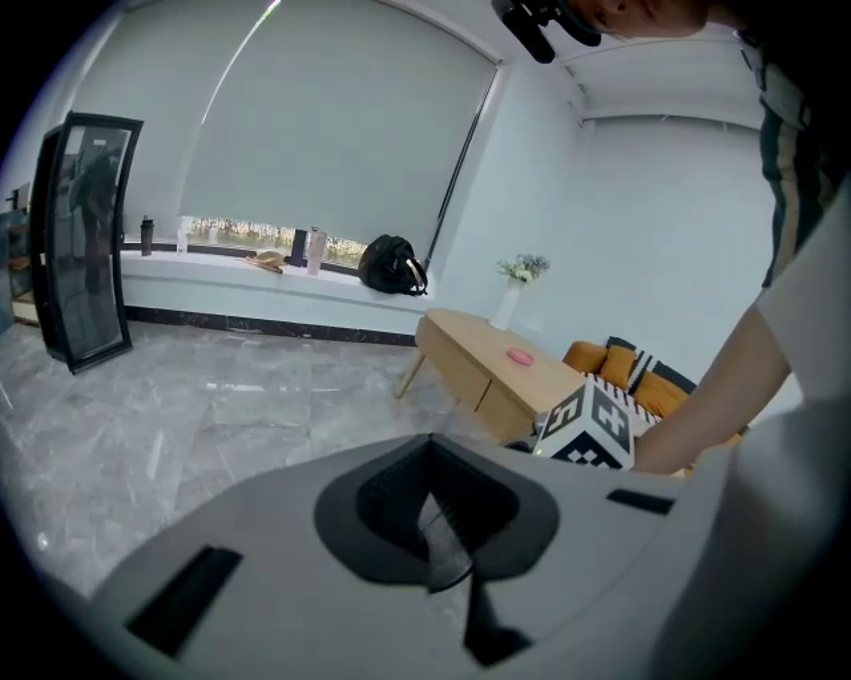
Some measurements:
Would you mind estimating how wide the black bag @ (391, 266) is? A rough figure will do.

Just about 39 centimetres.

Of the table @ (486, 357) and the black bag @ (391, 266), which has the smaller depth?

The table is closest.

